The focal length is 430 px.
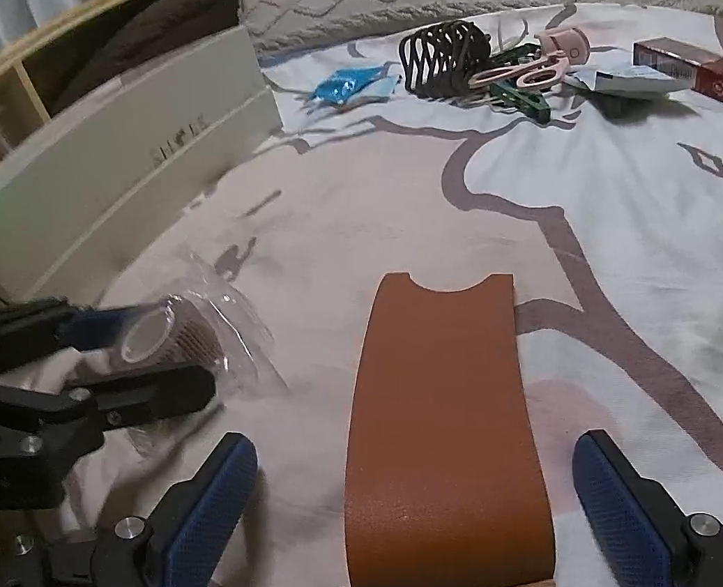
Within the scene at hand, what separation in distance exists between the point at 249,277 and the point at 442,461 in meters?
0.148

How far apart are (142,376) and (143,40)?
76.8cm

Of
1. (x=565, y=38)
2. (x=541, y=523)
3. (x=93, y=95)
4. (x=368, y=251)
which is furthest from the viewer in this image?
(x=93, y=95)

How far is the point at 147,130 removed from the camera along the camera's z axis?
286 millimetres

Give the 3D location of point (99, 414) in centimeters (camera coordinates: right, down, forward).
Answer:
(-8.2, 3.5, 11.1)

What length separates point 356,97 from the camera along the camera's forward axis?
35.8 centimetres

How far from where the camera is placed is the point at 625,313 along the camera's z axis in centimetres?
11.5

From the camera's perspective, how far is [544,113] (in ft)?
0.734

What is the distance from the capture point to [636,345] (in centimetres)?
10.6

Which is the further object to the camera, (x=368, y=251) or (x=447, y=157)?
(x=447, y=157)

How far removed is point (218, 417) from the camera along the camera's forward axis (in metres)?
0.144

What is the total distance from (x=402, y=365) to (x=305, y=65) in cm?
53.9

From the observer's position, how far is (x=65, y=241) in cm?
24.4

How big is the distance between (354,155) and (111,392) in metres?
0.211

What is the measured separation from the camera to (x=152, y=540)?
67mm

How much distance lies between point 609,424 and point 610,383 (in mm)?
13

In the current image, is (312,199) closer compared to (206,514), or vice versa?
(206,514)

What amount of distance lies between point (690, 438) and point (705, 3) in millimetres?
694

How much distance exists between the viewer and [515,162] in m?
0.199

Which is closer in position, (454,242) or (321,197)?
(454,242)

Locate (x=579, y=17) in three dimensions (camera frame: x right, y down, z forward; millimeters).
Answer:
(210, -289, 334)

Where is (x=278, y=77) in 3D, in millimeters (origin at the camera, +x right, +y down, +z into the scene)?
(-123, -301, 544)

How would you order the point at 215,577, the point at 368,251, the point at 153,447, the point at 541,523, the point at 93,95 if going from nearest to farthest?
1. the point at 541,523
2. the point at 215,577
3. the point at 153,447
4. the point at 368,251
5. the point at 93,95
